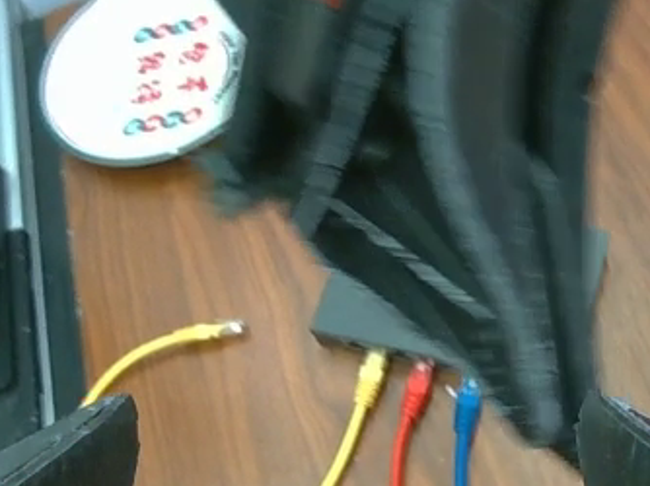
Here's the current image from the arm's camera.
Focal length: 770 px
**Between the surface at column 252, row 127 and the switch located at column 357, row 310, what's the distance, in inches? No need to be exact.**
About 12 in.

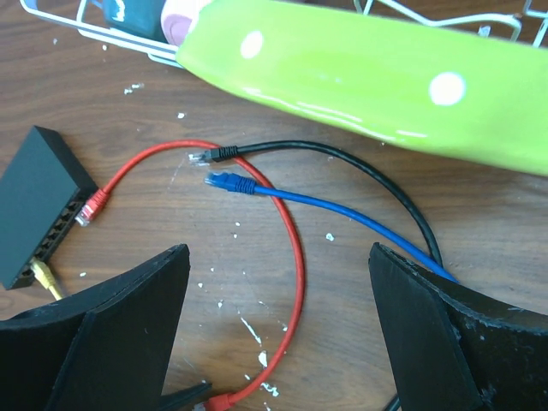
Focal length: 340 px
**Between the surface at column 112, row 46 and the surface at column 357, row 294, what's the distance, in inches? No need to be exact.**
About 14 in.

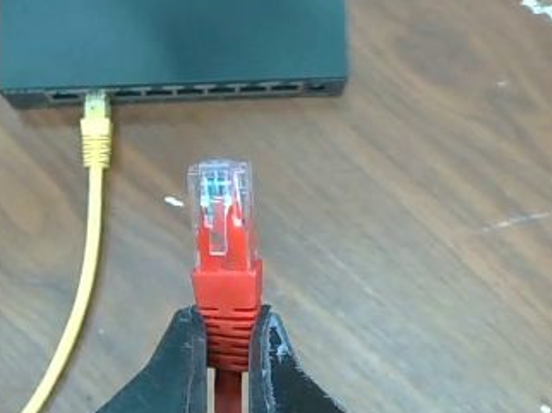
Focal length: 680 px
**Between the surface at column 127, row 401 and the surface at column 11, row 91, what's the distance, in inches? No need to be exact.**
About 10 in.

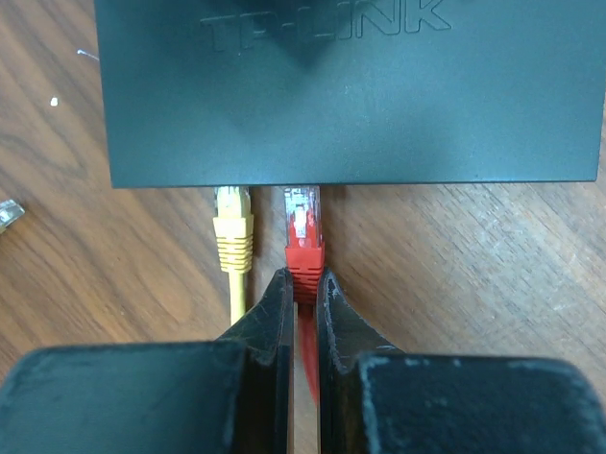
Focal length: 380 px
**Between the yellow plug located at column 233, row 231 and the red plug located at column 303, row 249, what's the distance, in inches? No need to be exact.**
About 1 in.

